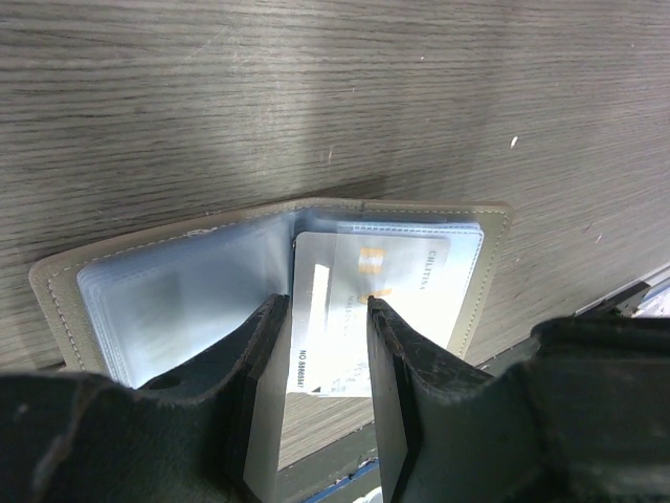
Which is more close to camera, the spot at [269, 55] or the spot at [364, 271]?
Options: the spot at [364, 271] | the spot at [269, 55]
the spot at [269, 55]
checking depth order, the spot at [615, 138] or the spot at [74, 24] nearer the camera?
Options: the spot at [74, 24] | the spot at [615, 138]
the spot at [74, 24]
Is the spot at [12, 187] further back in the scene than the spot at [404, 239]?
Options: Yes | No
No
